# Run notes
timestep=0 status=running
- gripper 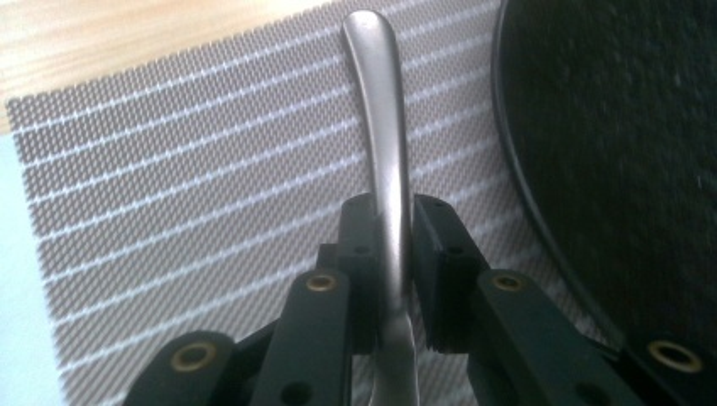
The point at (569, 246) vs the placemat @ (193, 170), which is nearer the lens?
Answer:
the point at (569, 246)
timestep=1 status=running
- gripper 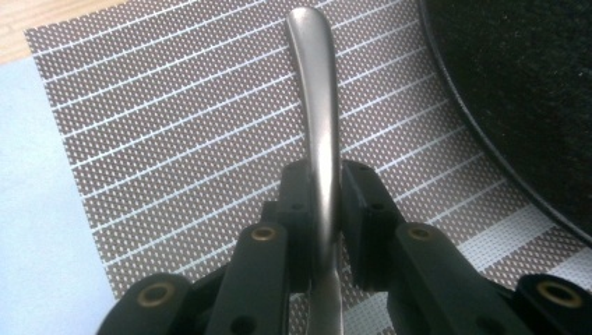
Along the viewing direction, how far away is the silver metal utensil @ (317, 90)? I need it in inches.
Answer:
approximately 3.9 in
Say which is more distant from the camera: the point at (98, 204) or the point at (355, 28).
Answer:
the point at (355, 28)
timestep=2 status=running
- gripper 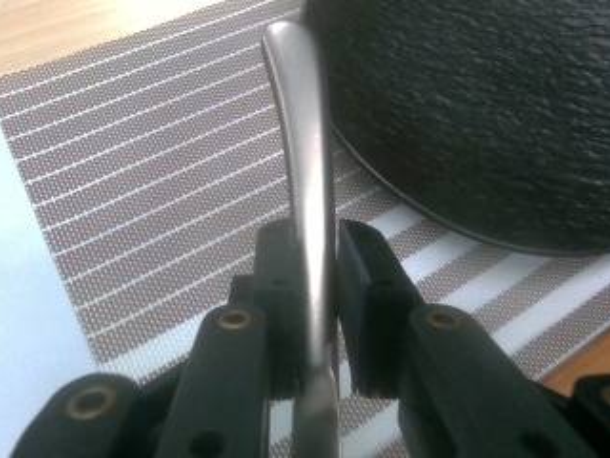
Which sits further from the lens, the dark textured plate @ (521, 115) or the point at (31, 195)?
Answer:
the dark textured plate @ (521, 115)
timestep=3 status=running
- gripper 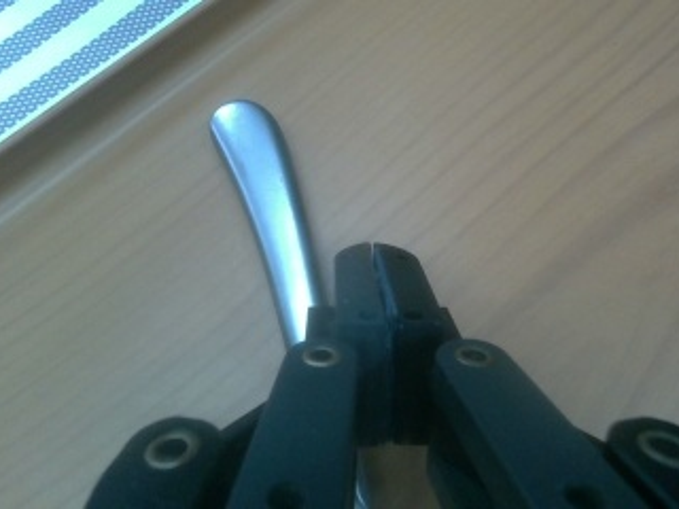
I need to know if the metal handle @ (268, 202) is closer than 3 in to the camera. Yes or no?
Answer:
no
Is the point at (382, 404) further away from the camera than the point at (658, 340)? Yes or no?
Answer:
no
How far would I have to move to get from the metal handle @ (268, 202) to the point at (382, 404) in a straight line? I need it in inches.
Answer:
approximately 2.6 in
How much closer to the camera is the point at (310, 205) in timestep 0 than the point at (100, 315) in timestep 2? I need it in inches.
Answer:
1.7 in
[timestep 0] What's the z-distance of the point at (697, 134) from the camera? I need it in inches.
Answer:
approximately 4.7 in
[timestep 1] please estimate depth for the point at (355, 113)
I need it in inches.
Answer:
approximately 4.7 in
